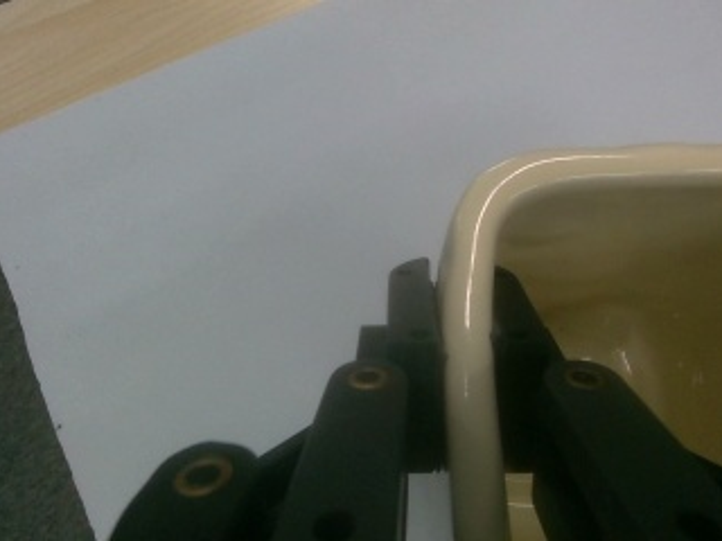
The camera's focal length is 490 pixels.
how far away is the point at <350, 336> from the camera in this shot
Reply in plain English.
The depth of the point at <350, 336> is 18 cm.
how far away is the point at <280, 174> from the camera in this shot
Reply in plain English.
The depth of the point at <280, 174> is 20 cm.
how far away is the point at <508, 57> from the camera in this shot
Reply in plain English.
The depth of the point at <508, 57> is 22 cm.
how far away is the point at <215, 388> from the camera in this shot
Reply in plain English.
The depth of the point at <215, 388> is 18 cm.
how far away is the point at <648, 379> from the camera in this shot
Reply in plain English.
The depth of the point at <648, 379> is 16 cm.
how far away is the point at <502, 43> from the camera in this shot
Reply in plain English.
The depth of the point at <502, 43> is 22 cm.
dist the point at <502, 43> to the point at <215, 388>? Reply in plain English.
The estimated distance from the point at <215, 388> to the point at <502, 43> is 19 cm.
